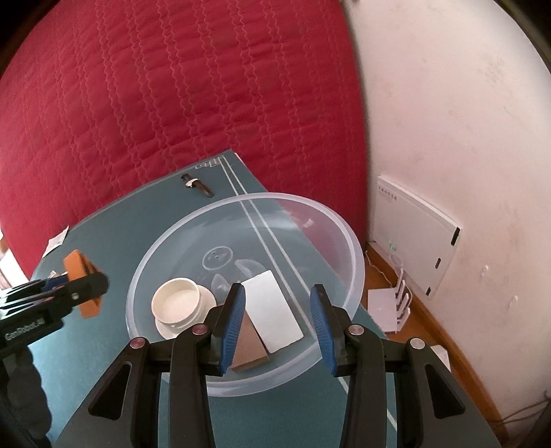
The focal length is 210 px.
The photo places the white block at 274,312 at a depth of 0.148 meters.
From where the picture was taken, the brown block at 250,348 is about 0.135 meters away.
The photo places the saucer at 209,296 at a depth of 0.175 meters.
